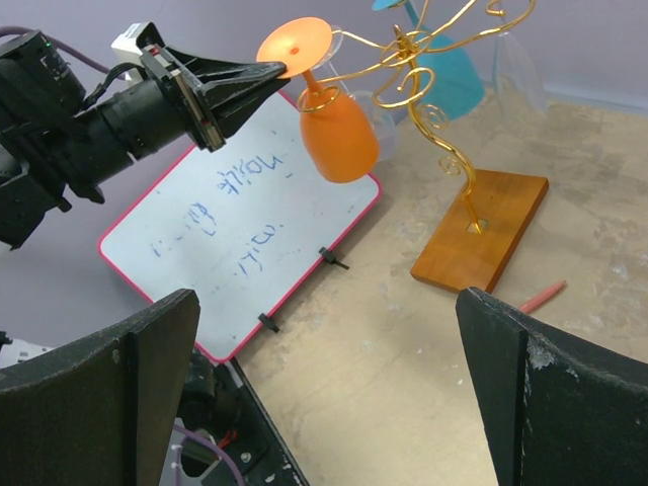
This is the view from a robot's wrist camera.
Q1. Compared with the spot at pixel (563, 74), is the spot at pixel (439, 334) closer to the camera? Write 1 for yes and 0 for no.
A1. 1

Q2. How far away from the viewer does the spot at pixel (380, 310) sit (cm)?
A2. About 67.2 cm.

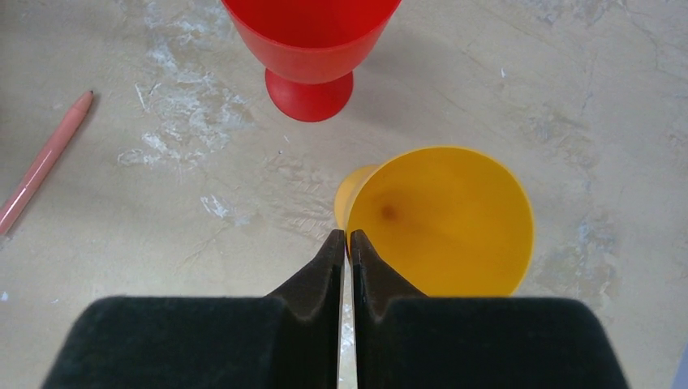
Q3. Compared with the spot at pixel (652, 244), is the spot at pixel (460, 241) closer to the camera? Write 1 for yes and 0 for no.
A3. 1

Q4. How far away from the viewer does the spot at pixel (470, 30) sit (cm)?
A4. About 31.9 cm.

